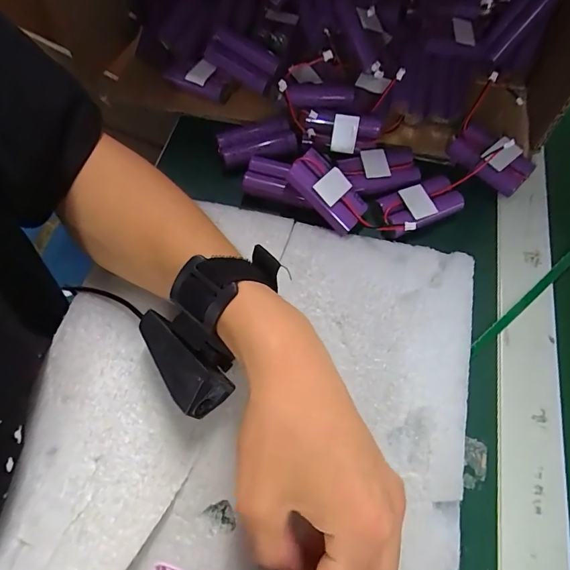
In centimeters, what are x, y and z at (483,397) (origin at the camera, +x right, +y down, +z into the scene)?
(13.5, 7.6, 27.1)

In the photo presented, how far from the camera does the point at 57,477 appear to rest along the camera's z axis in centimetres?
22.8

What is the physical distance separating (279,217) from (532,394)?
0.725 ft

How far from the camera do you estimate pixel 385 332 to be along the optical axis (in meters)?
0.278

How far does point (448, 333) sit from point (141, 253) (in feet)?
0.689

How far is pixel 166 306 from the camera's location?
0.270 metres

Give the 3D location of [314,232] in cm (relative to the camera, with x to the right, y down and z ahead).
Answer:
(2.4, -4.2, 31.8)

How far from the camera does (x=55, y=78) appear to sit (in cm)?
25.3

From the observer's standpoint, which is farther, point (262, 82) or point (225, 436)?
point (262, 82)

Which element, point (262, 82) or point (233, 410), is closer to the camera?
point (233, 410)

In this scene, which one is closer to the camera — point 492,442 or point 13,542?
point 13,542

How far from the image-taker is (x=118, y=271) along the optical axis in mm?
261

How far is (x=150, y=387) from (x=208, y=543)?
9.8cm

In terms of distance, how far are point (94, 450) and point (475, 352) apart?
25.7cm

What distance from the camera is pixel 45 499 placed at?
0.222 m

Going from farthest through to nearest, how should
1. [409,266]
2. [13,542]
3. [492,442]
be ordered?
1. [409,266]
2. [492,442]
3. [13,542]

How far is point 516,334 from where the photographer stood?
292 millimetres

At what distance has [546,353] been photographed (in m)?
0.284

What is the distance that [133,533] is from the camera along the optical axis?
0.217 meters

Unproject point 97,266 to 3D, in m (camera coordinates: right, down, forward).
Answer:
(-0.135, -0.013, 0.288)

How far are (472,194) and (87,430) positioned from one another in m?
0.331

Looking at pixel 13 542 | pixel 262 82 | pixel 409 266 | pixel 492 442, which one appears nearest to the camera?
pixel 13 542
